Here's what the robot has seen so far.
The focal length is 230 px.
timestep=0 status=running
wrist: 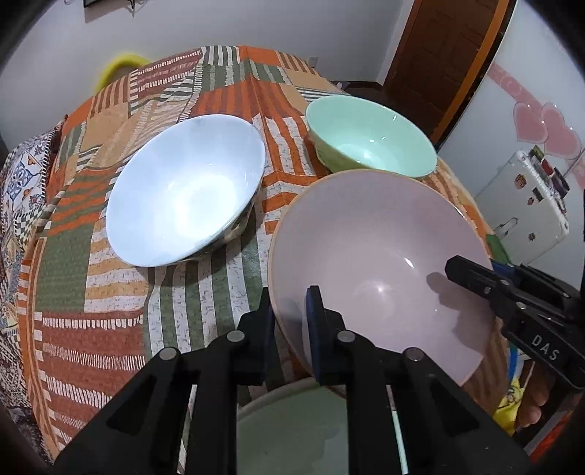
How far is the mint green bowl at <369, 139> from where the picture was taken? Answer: 24.5 centimeters
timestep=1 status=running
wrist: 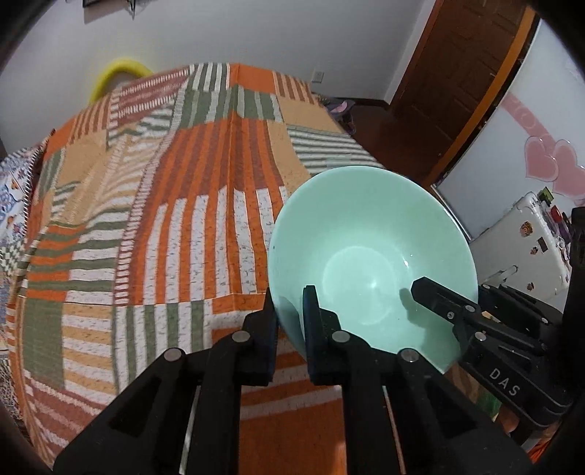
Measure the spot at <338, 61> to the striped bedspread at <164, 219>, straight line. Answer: 169.7 centimeters
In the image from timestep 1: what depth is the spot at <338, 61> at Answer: 124.8 centimeters
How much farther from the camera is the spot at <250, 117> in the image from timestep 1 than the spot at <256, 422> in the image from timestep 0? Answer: 23.1 centimeters
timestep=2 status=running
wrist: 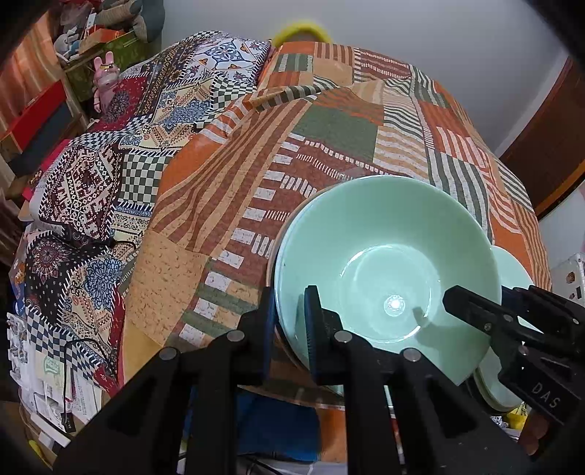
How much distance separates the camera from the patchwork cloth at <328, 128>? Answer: 27.9 centimeters
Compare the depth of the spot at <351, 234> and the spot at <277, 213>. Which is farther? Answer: the spot at <277, 213>
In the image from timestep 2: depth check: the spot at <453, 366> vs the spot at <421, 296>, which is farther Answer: the spot at <421, 296>
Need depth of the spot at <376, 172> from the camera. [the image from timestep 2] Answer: 25.0 centimeters
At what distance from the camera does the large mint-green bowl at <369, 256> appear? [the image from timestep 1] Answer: 16.3 centimeters
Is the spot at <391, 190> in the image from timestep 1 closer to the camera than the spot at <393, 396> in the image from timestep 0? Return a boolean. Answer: false
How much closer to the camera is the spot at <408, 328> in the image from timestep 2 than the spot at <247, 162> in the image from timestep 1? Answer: 12.2 centimeters
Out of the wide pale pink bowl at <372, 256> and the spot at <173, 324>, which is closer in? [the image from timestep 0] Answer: the spot at <173, 324>
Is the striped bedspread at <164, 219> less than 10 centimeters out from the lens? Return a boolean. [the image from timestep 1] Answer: false
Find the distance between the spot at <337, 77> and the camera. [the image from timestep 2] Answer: 47.8 centimeters
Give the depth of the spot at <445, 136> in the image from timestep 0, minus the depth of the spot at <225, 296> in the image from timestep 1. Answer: 82.9 centimeters
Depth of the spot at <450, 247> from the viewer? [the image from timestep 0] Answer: 14.4 centimeters
